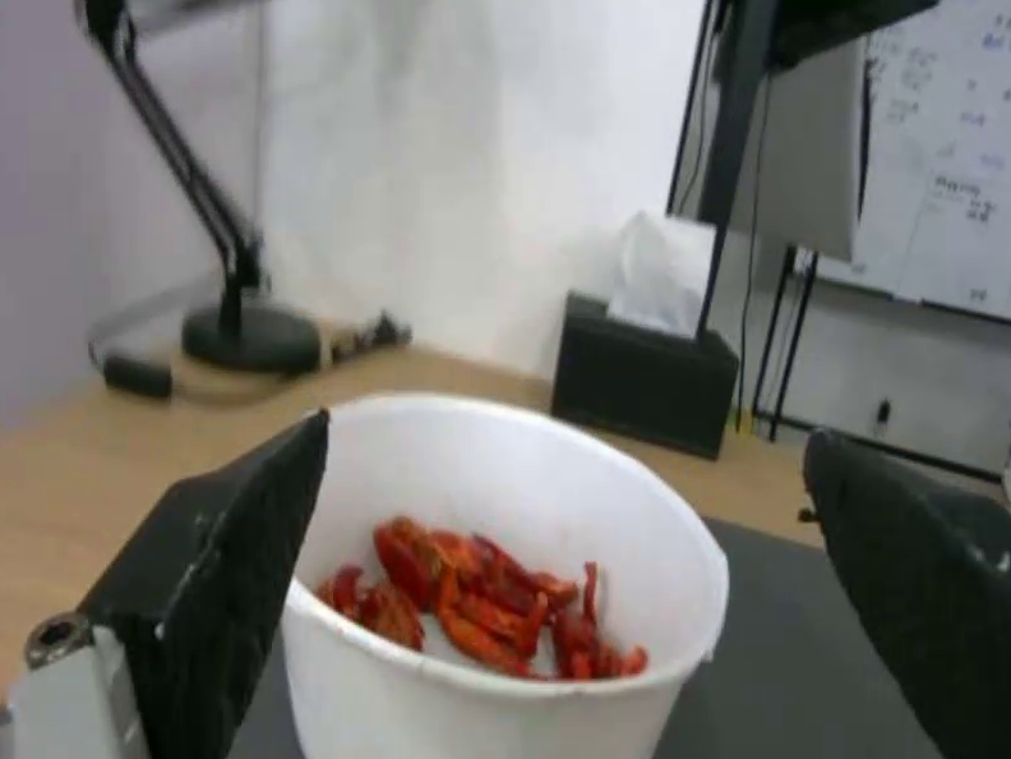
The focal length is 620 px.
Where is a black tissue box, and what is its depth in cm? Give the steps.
Location: (629, 380)
Edge pixels: (559, 353), (731, 398)
Size in pixels = √((731 - 559)² + (398 - 353)²) = 178 px
True size ≈ 19.9 cm
Distance from the camera = focal length · true size / size in pixels = 620 · 19.9 / 178 = 69.3 cm
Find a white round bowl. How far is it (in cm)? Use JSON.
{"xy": [442, 753], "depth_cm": 23.7}
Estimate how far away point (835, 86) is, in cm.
149.1
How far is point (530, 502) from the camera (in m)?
0.411
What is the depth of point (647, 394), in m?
0.711
